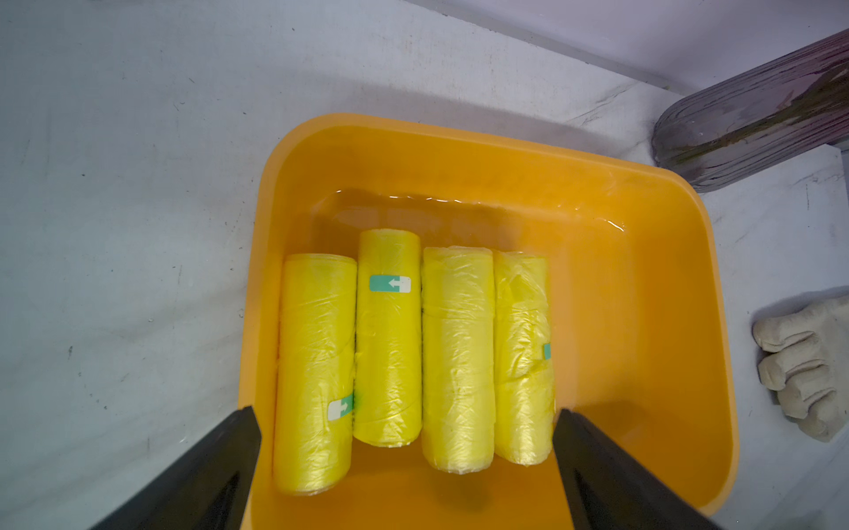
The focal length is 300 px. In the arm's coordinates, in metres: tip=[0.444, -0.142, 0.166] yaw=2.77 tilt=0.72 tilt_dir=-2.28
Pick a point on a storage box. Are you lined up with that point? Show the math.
Storage box: at (458, 150)
Where the gripper would land if it went straight down: (378, 378)
Error right in the image: about 0.049 m
Error up in the image: about 0.142 m
Image right, in the arm's axes = (cos(yaw), sin(yaw)) = (cos(2.77), sin(2.77)) = (-0.932, 0.363)
Image up, in the arm's axes = (-sin(yaw), cos(yaw)) = (-0.363, -0.932)
Move = error right * image right + error up * image up = 0.049 * (-0.932, 0.363) + 0.142 * (-0.363, -0.932) = (-0.097, -0.115) m
Target = tip + move = (0.444, -0.142) + (-0.097, -0.115) = (0.347, -0.257) m
Distance to move = sqrt((-0.097)^2 + (-0.115)^2) = 0.150 m
Lined up (within 0.02 m)? 0.150 >= 0.02, so no
